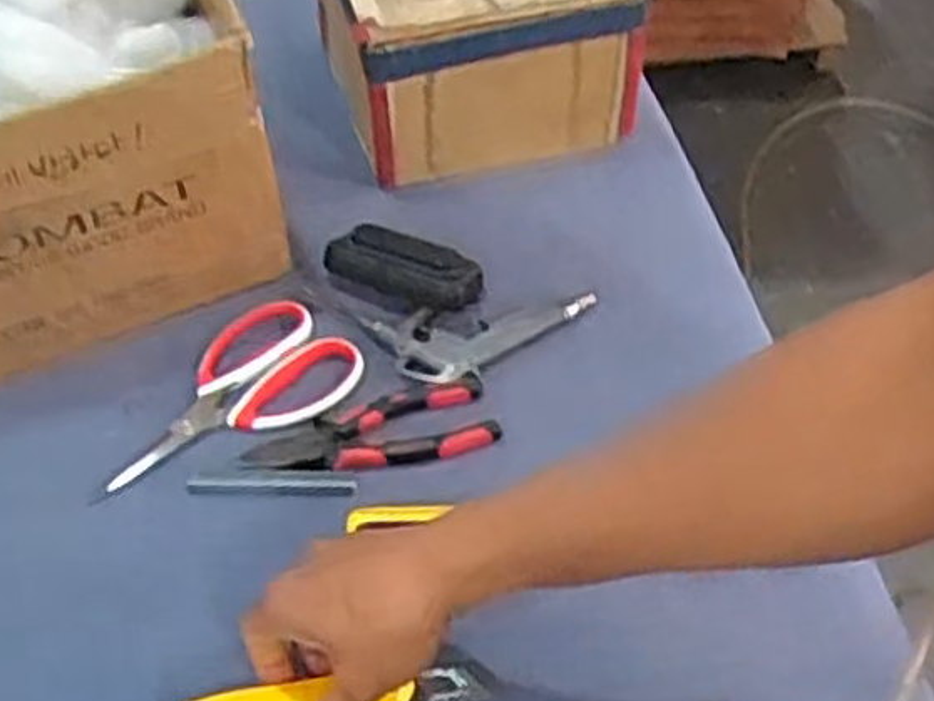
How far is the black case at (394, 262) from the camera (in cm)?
78.9
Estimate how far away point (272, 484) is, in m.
0.690
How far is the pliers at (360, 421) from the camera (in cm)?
70.8
